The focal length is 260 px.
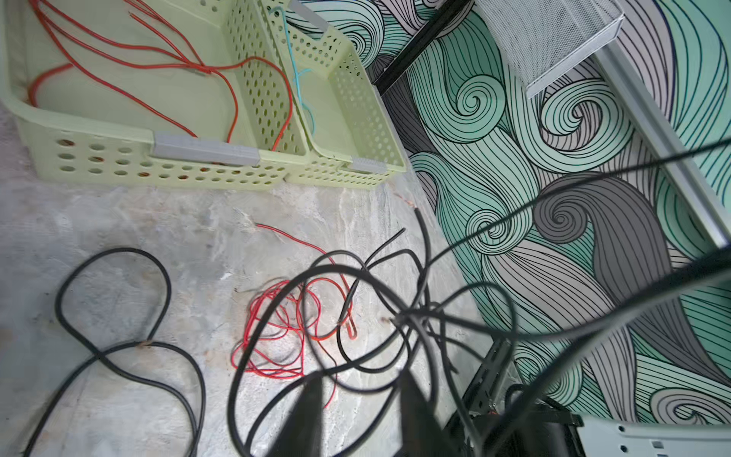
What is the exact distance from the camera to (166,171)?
22.9cm

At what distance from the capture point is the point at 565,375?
0.59 metres

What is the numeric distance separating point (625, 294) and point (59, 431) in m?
0.80

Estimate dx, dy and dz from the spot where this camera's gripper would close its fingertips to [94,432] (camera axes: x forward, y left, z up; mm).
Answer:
(72, 172, -69)

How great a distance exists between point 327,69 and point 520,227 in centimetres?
55.5

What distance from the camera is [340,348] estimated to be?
0.32m

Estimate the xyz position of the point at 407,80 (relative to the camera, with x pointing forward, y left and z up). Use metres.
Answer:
(0.746, -0.138, 0.421)

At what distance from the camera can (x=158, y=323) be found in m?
0.21

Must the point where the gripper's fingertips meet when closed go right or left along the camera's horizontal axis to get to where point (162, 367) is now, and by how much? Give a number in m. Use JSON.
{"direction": "left", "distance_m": 0.154}

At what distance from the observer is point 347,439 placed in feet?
0.91

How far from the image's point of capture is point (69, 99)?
0.23 metres

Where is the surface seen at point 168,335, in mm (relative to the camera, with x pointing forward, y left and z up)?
(211, 157, -77)

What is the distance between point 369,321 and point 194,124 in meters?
0.32

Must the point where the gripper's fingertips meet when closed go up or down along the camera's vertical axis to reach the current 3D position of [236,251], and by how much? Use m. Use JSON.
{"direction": "up", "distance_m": 0.034}

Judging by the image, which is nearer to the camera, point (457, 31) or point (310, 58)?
point (310, 58)

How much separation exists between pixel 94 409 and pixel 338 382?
20.4 centimetres

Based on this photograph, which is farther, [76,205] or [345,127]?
[345,127]

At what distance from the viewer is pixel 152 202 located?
9.46 inches

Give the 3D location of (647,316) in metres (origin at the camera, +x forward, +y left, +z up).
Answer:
(0.496, -0.557, -0.147)

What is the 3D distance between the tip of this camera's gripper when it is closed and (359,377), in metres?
0.25

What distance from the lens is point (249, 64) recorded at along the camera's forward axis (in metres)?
0.35

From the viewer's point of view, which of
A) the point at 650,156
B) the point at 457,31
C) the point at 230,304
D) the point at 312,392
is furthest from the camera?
the point at 457,31

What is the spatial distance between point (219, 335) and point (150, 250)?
92 millimetres

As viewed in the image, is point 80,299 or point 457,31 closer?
point 80,299

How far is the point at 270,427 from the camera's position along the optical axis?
23.3 centimetres

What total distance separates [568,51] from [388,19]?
39.1 cm

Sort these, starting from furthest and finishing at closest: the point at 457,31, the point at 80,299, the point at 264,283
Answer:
the point at 457,31 > the point at 264,283 > the point at 80,299
